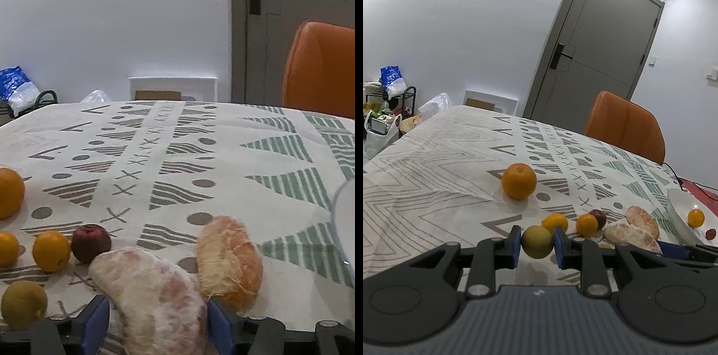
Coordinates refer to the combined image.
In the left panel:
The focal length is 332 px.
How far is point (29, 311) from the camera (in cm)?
15.7
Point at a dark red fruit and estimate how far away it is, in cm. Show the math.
Pixel: (91, 243)
Opposite edges: (72, 252), (106, 231)
Size in pixels = √((106 − 72)² + (252 − 231)²) = 40 px
True size ≈ 2.5 cm
Distance = focal length × true size ÷ size in pixels = 332 × 2.5 ÷ 40 = 20.8 cm
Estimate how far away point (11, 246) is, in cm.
20.2
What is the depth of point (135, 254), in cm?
16.8
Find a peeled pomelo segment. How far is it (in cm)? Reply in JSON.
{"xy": [160, 313], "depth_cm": 12.8}
